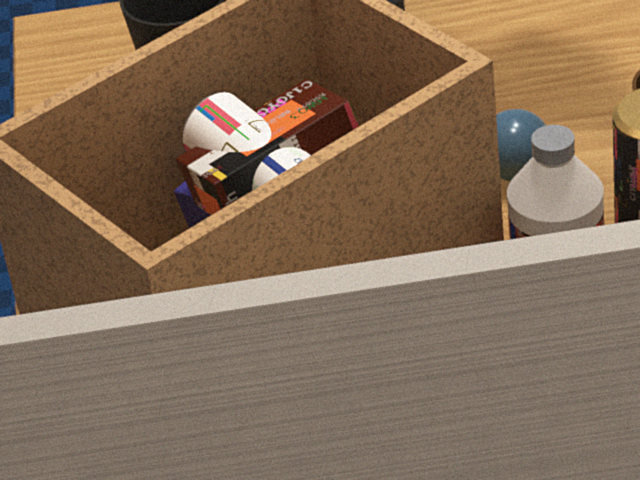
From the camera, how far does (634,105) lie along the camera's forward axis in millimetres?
1596

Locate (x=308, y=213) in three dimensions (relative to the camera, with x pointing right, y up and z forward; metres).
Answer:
(-0.008, 0.018, 1.434)

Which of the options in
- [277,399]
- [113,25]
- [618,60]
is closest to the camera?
[277,399]

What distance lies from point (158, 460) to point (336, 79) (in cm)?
61.4

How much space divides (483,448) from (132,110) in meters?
0.534

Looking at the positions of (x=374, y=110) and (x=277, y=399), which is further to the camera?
(x=374, y=110)

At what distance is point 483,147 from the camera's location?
1.527 m

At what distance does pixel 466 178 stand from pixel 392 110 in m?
0.101

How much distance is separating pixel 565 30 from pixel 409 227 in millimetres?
443

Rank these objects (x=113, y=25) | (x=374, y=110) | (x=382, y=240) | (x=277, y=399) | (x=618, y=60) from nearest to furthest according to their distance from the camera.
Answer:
(x=277, y=399) < (x=382, y=240) < (x=374, y=110) < (x=618, y=60) < (x=113, y=25)

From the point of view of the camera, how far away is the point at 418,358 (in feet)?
3.481

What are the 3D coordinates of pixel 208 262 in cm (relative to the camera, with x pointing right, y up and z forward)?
(-7.2, -1.4, 139.1)

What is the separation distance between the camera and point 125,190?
158.2 centimetres

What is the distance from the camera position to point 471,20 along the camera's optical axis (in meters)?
1.916

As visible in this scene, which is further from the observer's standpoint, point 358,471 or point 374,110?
point 374,110

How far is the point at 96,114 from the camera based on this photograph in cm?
152.9

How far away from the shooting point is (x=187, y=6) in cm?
185.0

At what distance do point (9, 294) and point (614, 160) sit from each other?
1.633 metres

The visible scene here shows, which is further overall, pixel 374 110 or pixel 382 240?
pixel 374 110

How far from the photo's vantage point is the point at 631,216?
1624 mm

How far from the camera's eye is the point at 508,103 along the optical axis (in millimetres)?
1817

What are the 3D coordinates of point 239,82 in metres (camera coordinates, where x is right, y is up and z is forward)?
(-0.060, 0.117, 1.610)

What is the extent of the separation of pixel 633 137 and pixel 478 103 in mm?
141
